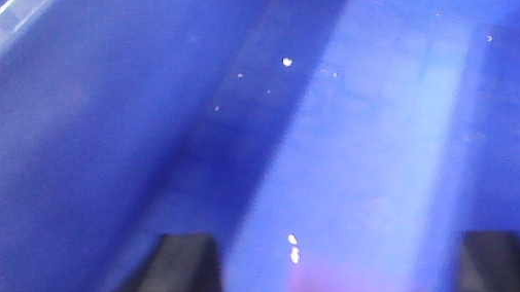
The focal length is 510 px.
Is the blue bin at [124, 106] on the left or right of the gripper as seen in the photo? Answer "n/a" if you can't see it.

left

